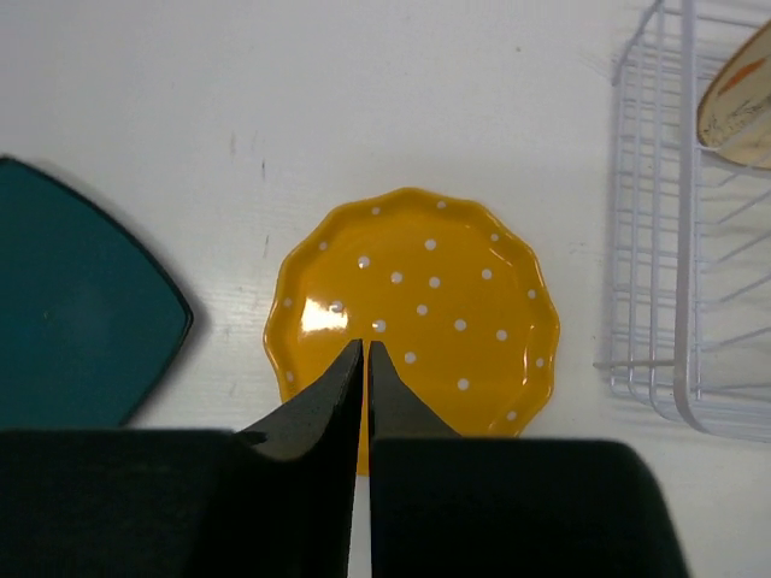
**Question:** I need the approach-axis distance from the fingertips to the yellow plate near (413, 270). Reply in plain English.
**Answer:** 0.141m more.

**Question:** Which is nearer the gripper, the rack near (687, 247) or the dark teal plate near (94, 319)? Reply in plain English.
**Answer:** The rack is nearest.

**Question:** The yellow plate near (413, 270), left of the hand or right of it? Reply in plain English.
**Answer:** The answer is right.

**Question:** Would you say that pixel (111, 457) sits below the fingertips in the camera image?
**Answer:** Yes.

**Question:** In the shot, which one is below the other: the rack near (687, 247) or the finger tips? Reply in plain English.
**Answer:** The finger tips appear below the rack near (687, 247) in the shot.

